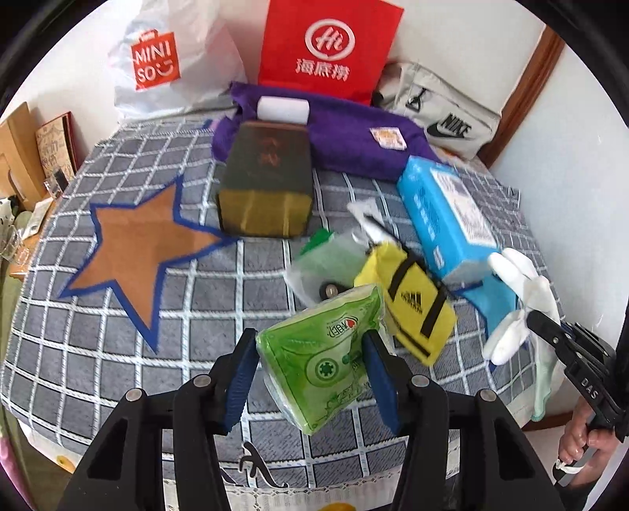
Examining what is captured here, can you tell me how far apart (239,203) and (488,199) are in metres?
0.509

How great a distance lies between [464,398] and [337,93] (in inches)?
19.51

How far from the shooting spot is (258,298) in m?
0.195

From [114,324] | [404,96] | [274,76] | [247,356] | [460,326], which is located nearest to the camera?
[247,356]

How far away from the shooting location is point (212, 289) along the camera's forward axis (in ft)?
0.622

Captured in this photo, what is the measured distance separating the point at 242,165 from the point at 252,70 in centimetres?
33.3

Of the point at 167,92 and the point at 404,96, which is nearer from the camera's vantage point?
the point at 167,92

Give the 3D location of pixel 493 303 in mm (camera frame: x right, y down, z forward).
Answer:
(242, 40, 252)

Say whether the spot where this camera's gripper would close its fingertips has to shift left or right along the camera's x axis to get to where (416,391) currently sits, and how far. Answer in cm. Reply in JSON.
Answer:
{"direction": "right", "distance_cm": 3.6}

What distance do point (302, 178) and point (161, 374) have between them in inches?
7.60

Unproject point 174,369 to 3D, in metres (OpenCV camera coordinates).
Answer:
(-0.103, 0.073, 0.152)

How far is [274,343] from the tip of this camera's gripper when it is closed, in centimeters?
3.5

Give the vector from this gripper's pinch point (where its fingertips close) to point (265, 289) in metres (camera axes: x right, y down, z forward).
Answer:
(-0.038, -0.021, 0.070)

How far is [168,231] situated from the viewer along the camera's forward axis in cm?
20.6

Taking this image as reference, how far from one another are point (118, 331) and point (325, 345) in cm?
17.4

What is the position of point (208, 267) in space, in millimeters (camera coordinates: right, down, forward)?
(-90, -5, 199)

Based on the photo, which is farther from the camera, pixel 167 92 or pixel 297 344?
pixel 167 92

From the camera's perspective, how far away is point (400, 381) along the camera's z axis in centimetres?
7.6

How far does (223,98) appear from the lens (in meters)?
0.315

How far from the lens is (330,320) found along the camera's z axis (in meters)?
0.111

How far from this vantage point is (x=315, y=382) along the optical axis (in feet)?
0.333

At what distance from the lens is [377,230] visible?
0.247 metres

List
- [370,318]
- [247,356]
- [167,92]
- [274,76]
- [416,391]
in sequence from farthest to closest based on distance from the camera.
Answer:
[274,76] > [167,92] > [370,318] > [247,356] > [416,391]

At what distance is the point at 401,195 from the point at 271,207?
0.198 metres

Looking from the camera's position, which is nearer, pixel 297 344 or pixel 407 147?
pixel 297 344

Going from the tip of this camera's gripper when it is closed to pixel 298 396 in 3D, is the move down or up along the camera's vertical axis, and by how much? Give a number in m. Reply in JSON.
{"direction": "down", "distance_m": 0.020}

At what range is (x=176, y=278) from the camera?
0.185 m
